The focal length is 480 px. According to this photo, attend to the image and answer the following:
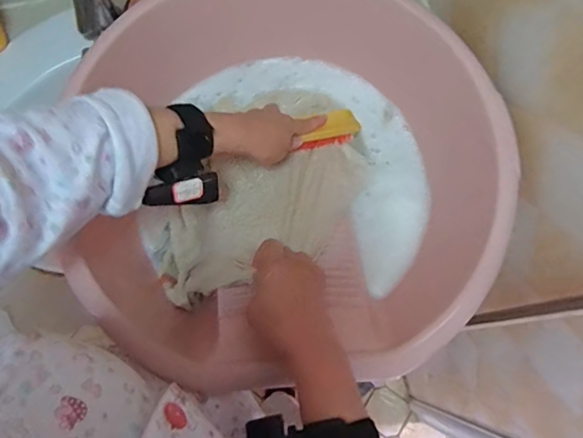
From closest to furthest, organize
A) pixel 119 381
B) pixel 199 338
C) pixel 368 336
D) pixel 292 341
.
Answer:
1. pixel 119 381
2. pixel 292 341
3. pixel 368 336
4. pixel 199 338

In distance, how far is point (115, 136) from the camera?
13.76 inches

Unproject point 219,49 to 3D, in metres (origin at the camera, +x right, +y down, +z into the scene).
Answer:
(-0.095, -0.223, 0.608)

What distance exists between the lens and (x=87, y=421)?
247 millimetres

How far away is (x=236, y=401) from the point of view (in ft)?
1.523

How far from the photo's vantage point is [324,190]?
54.7 centimetres

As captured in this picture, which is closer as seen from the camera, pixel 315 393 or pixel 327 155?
pixel 315 393

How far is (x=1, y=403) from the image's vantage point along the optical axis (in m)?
0.229

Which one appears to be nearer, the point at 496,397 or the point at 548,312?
the point at 548,312

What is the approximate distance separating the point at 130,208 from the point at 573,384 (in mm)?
506

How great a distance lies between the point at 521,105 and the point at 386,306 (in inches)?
10.30

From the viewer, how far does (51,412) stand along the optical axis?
240 mm

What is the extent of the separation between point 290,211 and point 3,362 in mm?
328

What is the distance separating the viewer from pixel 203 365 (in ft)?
1.440

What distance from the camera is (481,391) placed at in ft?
2.649

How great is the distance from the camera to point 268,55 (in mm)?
637

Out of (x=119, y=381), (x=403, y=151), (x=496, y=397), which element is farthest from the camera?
(x=496, y=397)

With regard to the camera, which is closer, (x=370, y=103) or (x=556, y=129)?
(x=556, y=129)

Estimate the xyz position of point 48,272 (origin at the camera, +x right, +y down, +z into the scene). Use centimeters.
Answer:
(-31.9, 6.9, 61.7)

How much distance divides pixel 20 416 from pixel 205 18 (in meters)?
0.477

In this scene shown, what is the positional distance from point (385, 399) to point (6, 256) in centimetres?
118.7

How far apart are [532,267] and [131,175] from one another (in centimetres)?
46.6

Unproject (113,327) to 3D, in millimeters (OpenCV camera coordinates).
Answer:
(-165, 100, 440)
